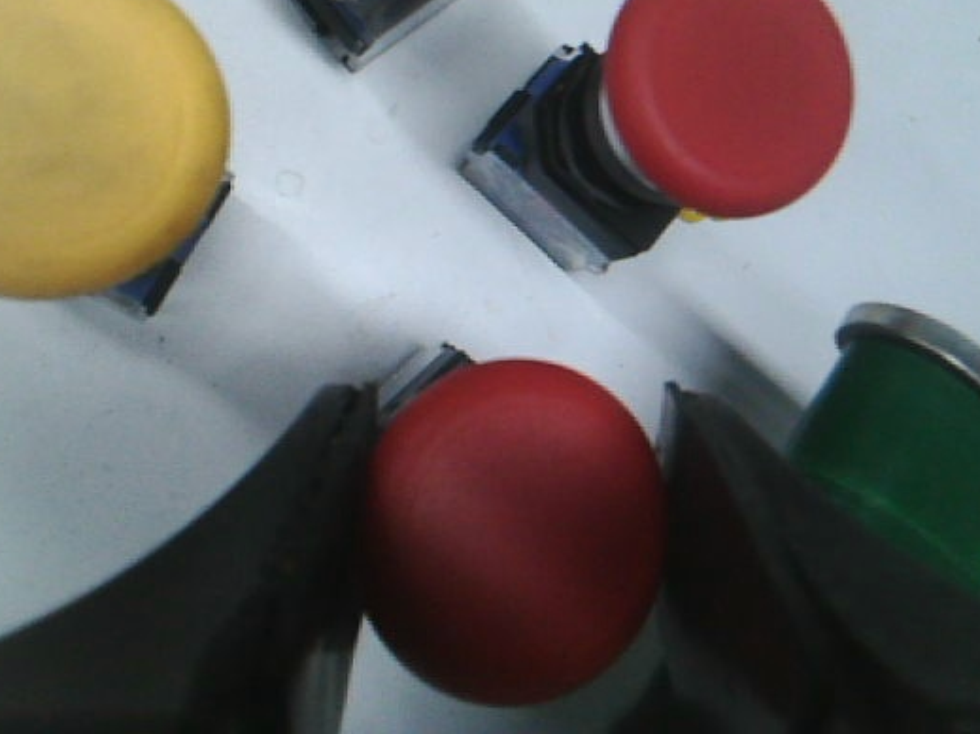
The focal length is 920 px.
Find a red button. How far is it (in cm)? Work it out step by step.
Pixel: (506, 557)
Opposite edges: (358, 510), (661, 553)
Size in the image = sqrt((661 - 358)^2 + (553 - 510)^2) = 306 px
Actual size: about 3.6 cm
Depth = focal length * actual size / size in the image = 920 * 3.6 / 306 = 10.8 cm
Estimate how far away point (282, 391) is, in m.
0.177
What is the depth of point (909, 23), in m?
0.240
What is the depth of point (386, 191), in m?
0.188
